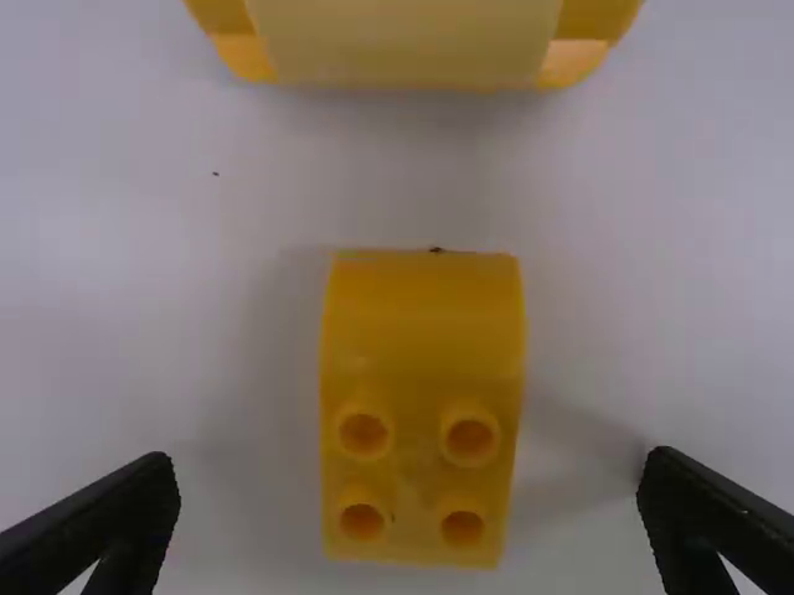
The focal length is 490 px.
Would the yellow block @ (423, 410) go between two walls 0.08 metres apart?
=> Yes
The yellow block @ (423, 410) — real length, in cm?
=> 5.5
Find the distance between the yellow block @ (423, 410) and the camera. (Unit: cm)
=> 7.5
